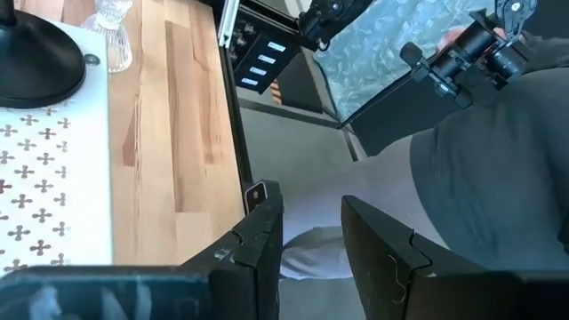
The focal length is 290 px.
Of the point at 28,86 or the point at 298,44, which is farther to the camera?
the point at 298,44

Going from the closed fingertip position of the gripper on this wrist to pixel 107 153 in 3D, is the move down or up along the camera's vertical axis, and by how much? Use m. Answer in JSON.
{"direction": "up", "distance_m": 0.025}

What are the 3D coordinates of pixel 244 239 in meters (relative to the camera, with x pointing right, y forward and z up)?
(-0.010, 0.070, -0.019)

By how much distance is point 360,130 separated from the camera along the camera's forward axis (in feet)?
8.096

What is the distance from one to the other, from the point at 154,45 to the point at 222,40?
0.136 metres

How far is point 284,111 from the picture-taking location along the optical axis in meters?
2.029

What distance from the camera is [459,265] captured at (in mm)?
58

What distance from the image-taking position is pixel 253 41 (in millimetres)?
668

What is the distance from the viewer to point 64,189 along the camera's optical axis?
0.157 meters

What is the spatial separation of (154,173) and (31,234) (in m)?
0.216

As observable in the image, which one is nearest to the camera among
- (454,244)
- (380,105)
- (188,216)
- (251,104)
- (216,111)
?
(188,216)

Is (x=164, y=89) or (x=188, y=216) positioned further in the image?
(x=164, y=89)

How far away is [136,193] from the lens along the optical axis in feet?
1.081

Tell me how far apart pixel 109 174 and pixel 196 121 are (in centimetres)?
26.1

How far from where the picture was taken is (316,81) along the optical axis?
8.391 feet

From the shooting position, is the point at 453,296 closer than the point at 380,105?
Yes

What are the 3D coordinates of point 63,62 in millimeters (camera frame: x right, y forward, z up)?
(-137, 175, 61)

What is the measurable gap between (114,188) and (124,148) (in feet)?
0.175

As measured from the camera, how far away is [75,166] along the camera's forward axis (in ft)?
0.541

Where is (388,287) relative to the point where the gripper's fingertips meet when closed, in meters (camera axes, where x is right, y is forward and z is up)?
(0.014, -0.041, -0.011)

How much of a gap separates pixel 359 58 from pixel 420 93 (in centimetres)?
69.0

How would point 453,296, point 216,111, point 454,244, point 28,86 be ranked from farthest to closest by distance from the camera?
point 454,244, point 216,111, point 28,86, point 453,296

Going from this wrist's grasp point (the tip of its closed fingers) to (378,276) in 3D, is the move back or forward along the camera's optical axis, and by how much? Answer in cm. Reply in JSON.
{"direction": "back", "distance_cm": 3.6}

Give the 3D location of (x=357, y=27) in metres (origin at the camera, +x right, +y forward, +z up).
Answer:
(0.631, 2.533, 1.199)

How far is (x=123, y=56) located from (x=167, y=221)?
23.9cm

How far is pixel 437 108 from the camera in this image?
6.508 ft

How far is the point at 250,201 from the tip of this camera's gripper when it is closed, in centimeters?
29.2
